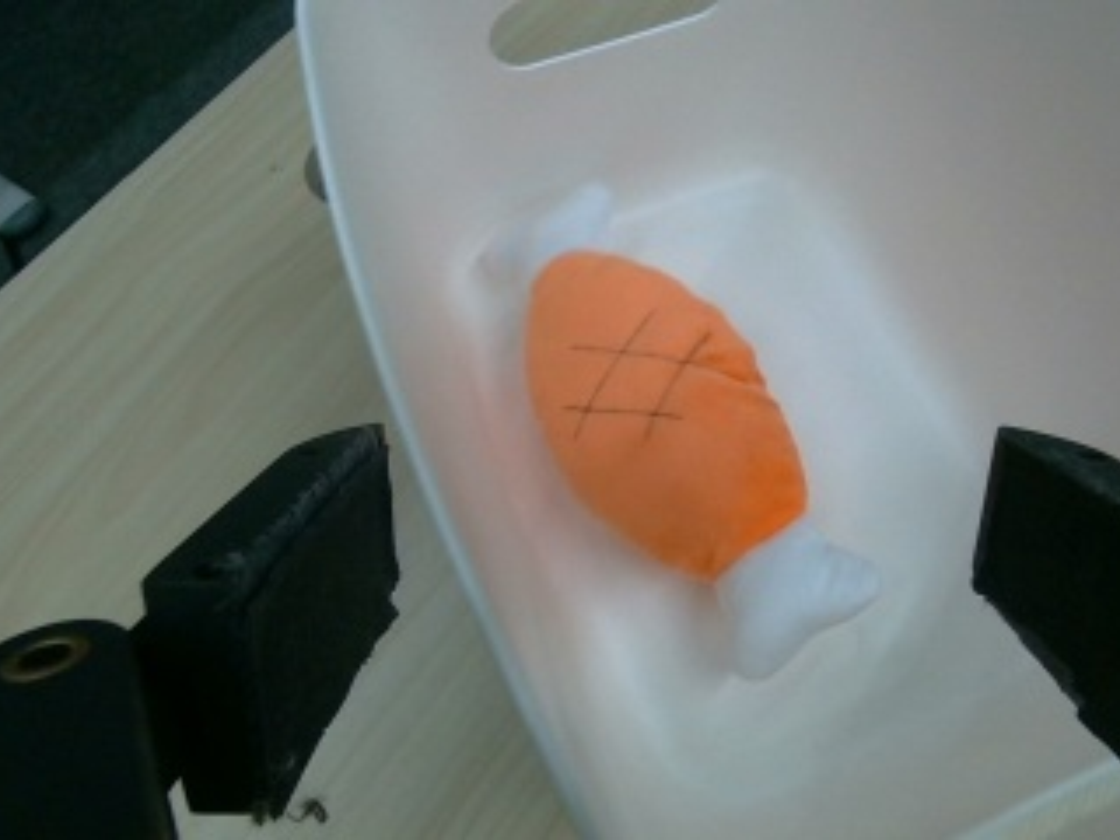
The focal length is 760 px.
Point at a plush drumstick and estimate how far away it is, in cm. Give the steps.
Location: (666, 435)
Edge pixels: (581, 499), (758, 375)
Size in the image = √((758 − 581)² + (499 − 375)²) = 216 px
Real size ≈ 6.6 cm
Depth = focal length × real size / size in the image = 760 × 6.6 / 216 = 23.2 cm
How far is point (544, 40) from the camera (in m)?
0.362
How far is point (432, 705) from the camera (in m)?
0.257
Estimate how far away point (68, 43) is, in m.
1.311
